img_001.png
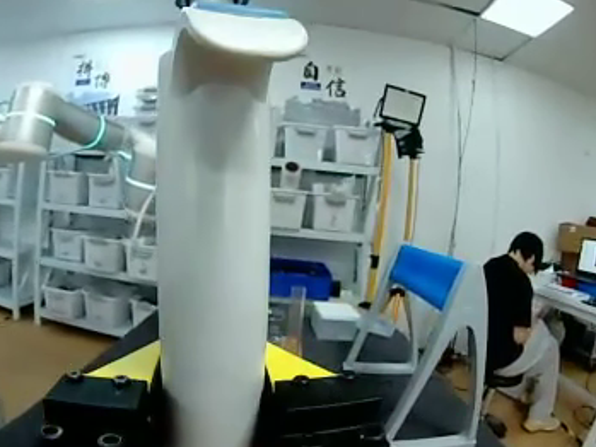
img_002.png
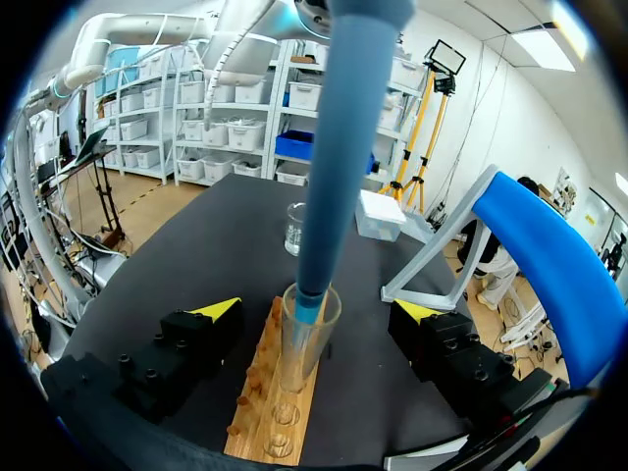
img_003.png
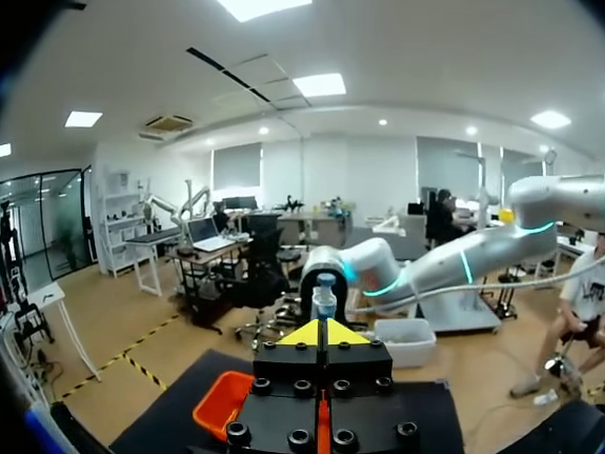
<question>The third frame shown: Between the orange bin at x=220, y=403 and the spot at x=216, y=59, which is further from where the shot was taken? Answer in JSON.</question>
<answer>{"value": "spot at x=216, y=59"}</answer>
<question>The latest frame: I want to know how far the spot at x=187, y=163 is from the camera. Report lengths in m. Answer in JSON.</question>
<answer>{"value_m": 5.23}</answer>
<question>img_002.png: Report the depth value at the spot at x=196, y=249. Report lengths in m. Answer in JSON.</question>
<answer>{"value_m": 0.34}</answer>
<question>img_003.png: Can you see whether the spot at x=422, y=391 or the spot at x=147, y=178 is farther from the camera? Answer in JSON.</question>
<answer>{"value": "spot at x=147, y=178"}</answer>
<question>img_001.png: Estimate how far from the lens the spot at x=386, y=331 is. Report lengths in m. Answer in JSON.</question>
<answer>{"value_m": 0.90}</answer>
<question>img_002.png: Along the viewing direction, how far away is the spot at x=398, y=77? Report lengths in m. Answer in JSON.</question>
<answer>{"value_m": 1.24}</answer>
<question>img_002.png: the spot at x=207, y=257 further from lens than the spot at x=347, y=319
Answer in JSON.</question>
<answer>{"value": true}</answer>
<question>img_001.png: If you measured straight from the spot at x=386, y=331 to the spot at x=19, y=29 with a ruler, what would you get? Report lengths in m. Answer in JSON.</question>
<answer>{"value_m": 3.87}</answer>
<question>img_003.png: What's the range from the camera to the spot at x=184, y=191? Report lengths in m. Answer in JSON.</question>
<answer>{"value_m": 5.17}</answer>
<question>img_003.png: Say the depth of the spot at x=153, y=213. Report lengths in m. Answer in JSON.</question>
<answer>{"value_m": 2.34}</answer>
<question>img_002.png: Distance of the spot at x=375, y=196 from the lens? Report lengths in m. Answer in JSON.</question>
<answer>{"value_m": 0.54}</answer>
